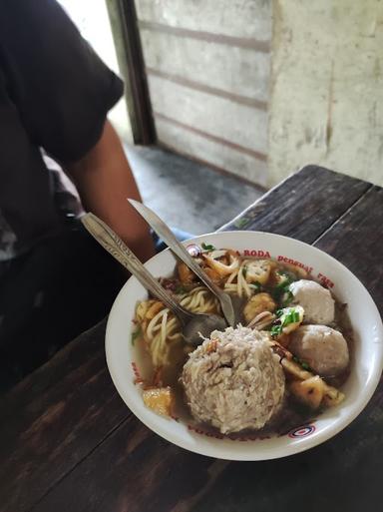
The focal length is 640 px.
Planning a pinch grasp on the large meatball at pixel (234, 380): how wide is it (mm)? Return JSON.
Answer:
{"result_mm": 70}
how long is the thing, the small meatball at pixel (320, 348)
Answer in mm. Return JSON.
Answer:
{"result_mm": 44}
